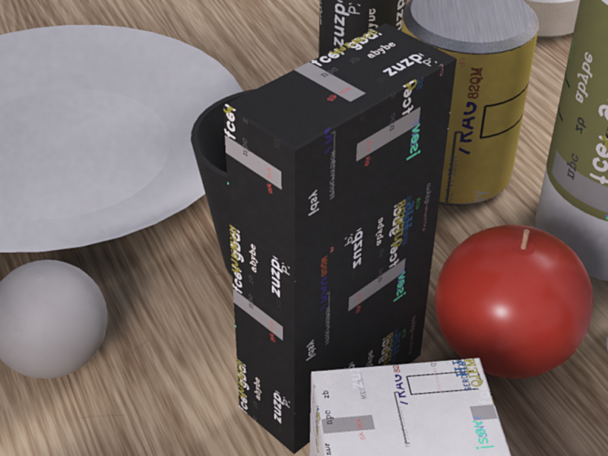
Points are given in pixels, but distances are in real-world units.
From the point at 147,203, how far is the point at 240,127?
0.738 ft

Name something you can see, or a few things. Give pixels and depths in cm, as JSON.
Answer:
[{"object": "box", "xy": [334, 218], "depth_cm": 39.2}, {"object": "can", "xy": [479, 87], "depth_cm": 54.4}]

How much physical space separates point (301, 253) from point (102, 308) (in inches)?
5.51

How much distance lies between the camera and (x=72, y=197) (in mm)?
599

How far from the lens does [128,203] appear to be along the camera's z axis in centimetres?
59.2

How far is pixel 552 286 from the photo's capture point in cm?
46.0

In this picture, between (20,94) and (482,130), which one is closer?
(482,130)

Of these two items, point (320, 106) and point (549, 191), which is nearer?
point (320, 106)

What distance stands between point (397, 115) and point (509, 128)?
0.659 feet

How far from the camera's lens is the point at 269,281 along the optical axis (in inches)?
16.08

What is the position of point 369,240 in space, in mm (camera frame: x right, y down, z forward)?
(27, 5, 420)

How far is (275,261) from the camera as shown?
397 mm

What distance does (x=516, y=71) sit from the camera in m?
0.55

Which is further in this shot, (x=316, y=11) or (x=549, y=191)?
(x=316, y=11)

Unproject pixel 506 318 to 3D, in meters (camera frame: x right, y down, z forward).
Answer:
(0.091, 0.041, 0.458)

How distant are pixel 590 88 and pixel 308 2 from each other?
33.7 centimetres

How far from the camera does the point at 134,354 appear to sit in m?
0.51

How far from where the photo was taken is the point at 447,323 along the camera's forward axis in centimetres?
48.1
